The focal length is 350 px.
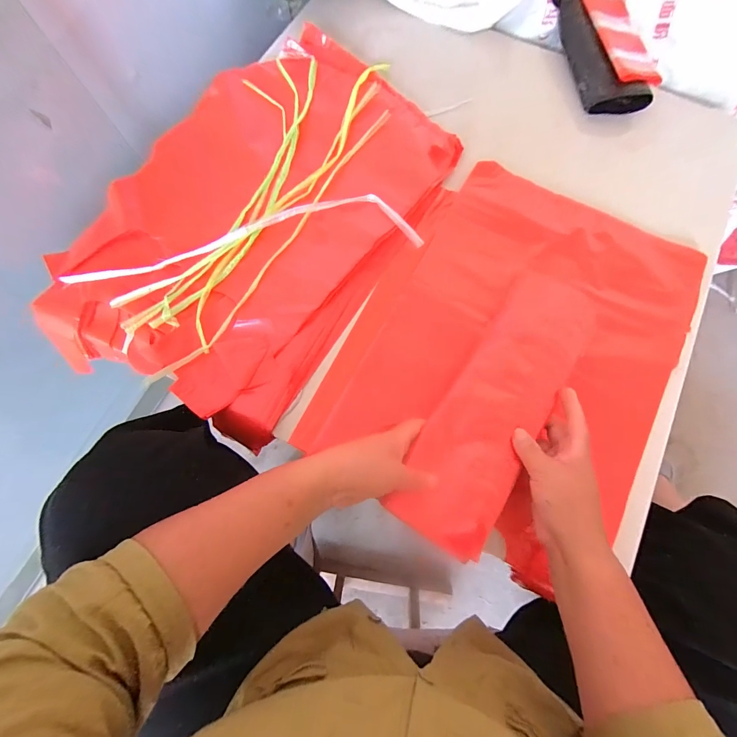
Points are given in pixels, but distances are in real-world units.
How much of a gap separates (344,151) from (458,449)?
43.6 cm

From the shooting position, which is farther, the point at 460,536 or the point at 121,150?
the point at 121,150

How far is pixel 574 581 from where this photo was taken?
0.312 meters

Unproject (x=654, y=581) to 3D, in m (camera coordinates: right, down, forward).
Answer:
(0.379, 0.281, 0.461)

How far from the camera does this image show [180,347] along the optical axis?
16.88 inches

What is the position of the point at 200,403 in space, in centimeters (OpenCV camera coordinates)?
(-19.8, 4.2, 41.2)

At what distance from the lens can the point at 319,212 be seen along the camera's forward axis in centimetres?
47.5

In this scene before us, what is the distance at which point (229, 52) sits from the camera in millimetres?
631

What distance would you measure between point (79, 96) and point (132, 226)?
163mm

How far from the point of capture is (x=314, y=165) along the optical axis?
0.492 metres

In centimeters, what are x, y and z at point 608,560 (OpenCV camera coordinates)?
(21.3, 17.0, 30.9)

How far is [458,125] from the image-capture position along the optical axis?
1.841 feet

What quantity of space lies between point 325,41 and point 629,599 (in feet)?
2.672

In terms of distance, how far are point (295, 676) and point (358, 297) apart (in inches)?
16.01

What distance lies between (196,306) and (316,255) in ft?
0.547

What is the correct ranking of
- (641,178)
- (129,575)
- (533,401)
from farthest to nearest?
(641,178) > (533,401) > (129,575)

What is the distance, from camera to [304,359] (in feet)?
1.449

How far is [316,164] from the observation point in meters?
0.492

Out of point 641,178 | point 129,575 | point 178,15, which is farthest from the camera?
point 641,178

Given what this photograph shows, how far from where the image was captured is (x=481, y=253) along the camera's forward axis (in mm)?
471

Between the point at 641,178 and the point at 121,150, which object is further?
the point at 641,178

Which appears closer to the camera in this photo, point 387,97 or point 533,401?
point 533,401
